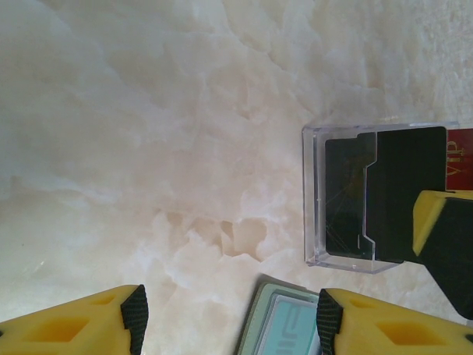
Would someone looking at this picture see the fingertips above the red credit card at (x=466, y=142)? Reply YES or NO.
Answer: NO
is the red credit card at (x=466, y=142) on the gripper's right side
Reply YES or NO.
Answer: YES
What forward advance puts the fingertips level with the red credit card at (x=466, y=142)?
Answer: 155 mm
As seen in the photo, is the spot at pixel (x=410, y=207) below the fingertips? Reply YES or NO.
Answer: NO
